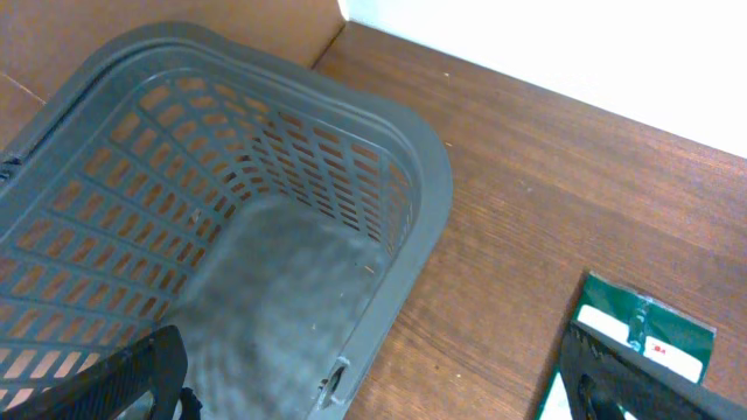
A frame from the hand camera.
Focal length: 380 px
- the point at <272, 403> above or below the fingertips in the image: below
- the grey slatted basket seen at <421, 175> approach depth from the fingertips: 5.4 inches
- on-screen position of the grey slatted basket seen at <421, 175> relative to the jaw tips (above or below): above
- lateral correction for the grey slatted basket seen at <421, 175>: right
